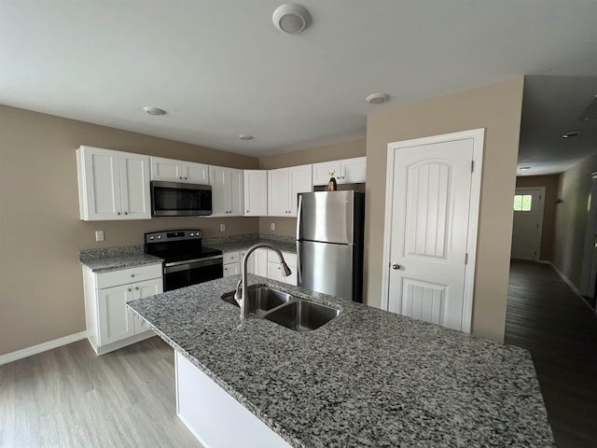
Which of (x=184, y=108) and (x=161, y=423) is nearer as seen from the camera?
(x=161, y=423)

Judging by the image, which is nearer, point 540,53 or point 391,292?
point 540,53

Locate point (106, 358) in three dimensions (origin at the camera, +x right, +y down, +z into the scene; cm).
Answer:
(-195, 137, 247)

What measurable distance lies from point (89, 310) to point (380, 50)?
374 centimetres

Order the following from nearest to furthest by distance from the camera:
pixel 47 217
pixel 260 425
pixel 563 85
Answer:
pixel 260 425 < pixel 563 85 < pixel 47 217

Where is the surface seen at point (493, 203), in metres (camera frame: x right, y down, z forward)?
(1.54, -0.16, 1.92)

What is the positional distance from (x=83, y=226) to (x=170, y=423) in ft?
7.65

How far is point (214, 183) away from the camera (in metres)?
3.69

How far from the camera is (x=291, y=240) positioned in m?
4.38

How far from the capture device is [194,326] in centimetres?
123

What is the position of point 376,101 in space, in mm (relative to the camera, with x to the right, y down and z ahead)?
(714, -1124, 2225)

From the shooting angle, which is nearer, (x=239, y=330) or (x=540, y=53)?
(x=239, y=330)

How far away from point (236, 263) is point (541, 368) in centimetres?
362

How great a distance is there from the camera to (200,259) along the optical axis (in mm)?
3160

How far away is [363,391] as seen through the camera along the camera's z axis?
0.79 meters

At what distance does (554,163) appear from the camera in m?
5.13

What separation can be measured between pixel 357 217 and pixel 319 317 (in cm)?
131

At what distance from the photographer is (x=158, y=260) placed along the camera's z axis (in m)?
2.82

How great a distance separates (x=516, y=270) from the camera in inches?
235

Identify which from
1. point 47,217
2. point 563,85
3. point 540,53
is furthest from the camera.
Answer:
point 47,217

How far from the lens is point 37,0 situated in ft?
3.81

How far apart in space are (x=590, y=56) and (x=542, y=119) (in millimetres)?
1457

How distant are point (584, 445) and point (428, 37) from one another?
8.99 feet
